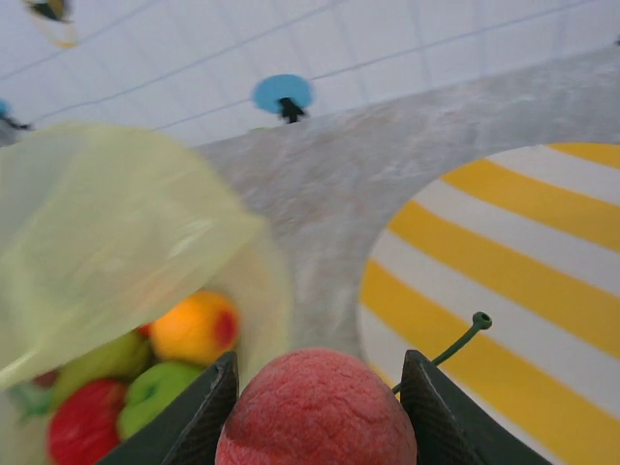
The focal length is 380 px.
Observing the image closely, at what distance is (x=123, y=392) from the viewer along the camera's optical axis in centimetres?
30.9

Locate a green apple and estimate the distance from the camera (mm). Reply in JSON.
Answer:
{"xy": [155, 392], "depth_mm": 265}

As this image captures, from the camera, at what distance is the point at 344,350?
28.7 centimetres

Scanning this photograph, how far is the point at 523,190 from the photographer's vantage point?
29.3cm

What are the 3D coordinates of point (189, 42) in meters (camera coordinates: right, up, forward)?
(-0.155, 0.238, 0.469)

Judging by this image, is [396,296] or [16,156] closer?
[16,156]

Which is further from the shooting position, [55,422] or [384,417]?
[55,422]

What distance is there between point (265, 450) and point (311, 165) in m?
0.39

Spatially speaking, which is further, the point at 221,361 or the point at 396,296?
the point at 396,296

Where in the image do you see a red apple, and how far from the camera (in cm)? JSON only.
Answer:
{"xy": [315, 421], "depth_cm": 6.9}

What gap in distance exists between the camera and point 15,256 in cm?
16.2

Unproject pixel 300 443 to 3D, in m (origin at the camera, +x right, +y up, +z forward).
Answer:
(-0.002, -0.038, 0.068)

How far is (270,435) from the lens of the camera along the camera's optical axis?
70 mm

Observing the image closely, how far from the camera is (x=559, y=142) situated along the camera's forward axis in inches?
12.25

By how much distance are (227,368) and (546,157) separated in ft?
1.00

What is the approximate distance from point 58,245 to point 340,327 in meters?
0.20

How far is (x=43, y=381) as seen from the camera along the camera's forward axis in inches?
12.02

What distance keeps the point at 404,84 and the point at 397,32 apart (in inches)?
2.52

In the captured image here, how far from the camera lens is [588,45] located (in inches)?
14.72
